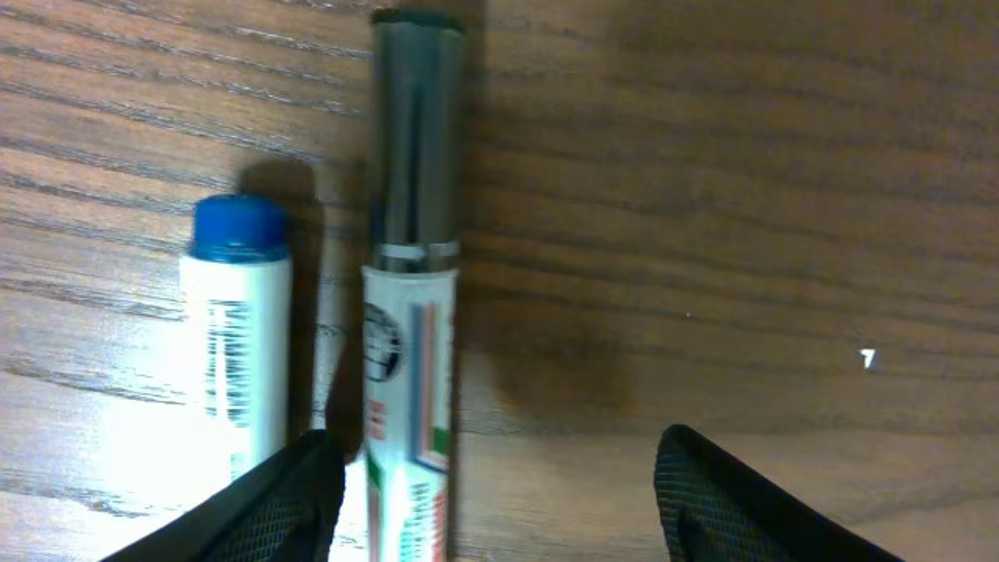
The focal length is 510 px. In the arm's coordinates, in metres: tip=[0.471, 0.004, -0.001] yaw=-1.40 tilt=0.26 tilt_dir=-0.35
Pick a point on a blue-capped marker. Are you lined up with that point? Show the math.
Blue-capped marker: at (238, 259)
Where the gripper would land: (488, 439)
Offset right in the image ≈ -0.040 m
Offset up in the image ≈ 0.040 m
Image right, in the arm's axes = (cos(yaw), sin(yaw)) = (cos(-1.40), sin(-1.40)) = (0.170, -0.985)
Image up, in the arm's axes = (-sin(yaw), cos(yaw)) = (0.985, 0.170)
Move = offset right × image right + offset up × image up = -0.040 × (0.170, -0.985) + 0.040 × (0.985, 0.170) = (0.033, 0.046) m
New position = tip + move = (0.471, 0.004) + (0.033, 0.046) = (0.504, 0.050) m
Distance to move = √(0.033² + 0.046²) = 0.057 m
Lined up (within 0.02 m)? 0.057 ≥ 0.02, so no
